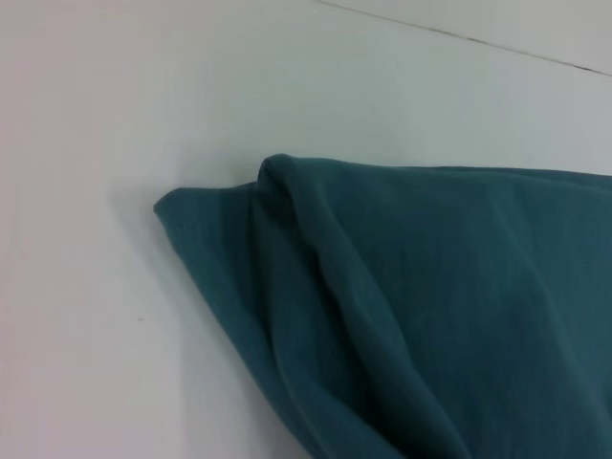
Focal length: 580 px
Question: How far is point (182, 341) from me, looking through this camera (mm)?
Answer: 194

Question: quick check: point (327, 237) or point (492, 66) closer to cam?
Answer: point (327, 237)

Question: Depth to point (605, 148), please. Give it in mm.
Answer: 391

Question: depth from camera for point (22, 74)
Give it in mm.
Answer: 218

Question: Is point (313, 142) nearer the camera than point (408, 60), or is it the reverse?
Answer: point (313, 142)

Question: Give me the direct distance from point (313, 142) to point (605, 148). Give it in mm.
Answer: 232

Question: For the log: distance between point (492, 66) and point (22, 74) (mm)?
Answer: 282

